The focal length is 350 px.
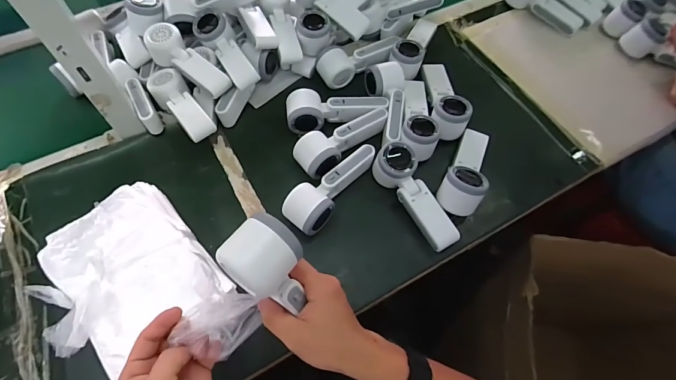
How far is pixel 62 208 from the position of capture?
0.489m

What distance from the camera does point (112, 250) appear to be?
1.379 ft

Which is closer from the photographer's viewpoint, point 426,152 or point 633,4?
point 426,152

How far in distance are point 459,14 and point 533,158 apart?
1.215ft

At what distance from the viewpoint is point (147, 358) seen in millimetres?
307

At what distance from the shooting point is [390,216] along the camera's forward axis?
0.529 meters

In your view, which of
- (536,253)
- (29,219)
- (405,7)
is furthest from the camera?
(536,253)

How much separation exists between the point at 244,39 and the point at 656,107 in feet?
2.346

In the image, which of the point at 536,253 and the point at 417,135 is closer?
the point at 417,135

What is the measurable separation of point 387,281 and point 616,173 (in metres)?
0.586

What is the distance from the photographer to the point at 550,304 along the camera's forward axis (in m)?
1.251

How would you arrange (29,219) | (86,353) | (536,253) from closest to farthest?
1. (86,353)
2. (29,219)
3. (536,253)

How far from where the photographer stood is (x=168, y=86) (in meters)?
0.548

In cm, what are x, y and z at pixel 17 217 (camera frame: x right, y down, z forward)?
(-45.5, 3.8, 47.0)

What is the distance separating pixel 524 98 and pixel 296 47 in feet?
1.396

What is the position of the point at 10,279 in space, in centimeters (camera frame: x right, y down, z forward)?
(-43.6, 11.9, 44.1)

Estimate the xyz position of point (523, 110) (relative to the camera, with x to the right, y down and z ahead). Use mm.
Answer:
(319, -138, 613)

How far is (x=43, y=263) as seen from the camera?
0.410 metres

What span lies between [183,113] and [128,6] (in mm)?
225

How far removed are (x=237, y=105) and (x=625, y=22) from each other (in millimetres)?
760

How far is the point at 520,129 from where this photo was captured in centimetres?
59.3

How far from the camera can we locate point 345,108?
567mm
